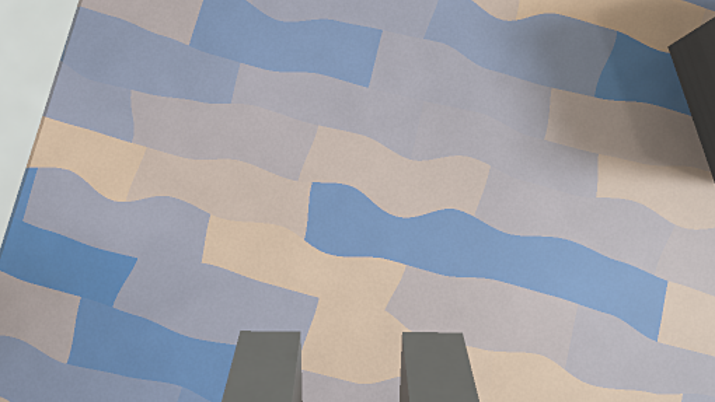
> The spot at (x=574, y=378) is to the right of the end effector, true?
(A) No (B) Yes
(B) Yes
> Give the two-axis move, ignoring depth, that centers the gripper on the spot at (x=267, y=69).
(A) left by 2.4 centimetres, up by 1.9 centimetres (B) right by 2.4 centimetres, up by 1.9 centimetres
(A) left by 2.4 centimetres, up by 1.9 centimetres
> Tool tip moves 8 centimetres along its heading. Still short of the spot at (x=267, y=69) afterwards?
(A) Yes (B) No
(A) Yes
